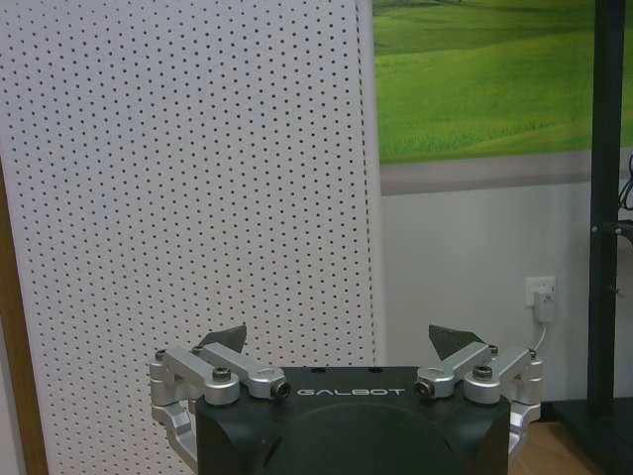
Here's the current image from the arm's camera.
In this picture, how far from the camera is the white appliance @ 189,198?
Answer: Maybe 0.561 m.
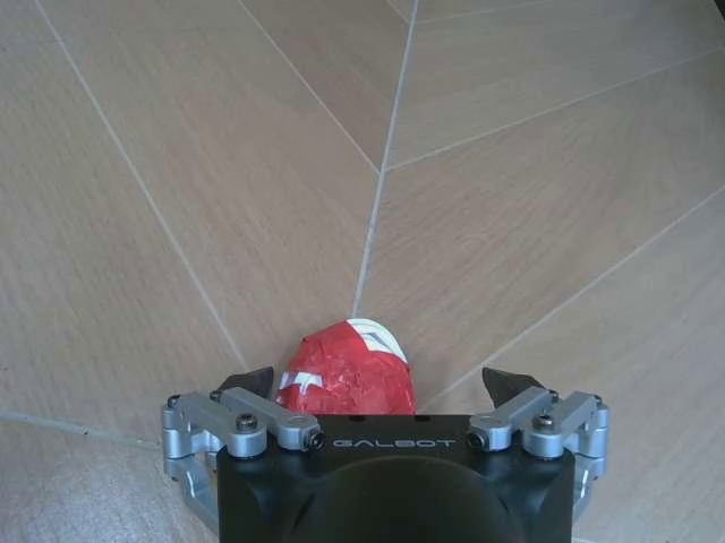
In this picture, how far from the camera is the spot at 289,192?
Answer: Maybe 0.280 m.
